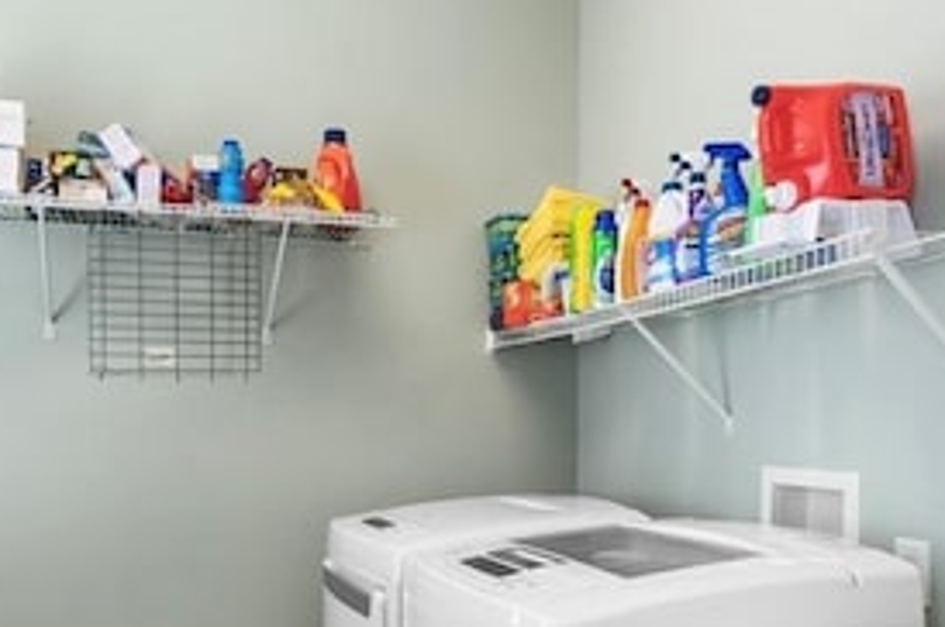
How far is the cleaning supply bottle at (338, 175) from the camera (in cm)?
224.8
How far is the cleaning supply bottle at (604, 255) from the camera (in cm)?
191.6
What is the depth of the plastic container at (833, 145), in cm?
132.5
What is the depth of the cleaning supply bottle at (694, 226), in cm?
157.3
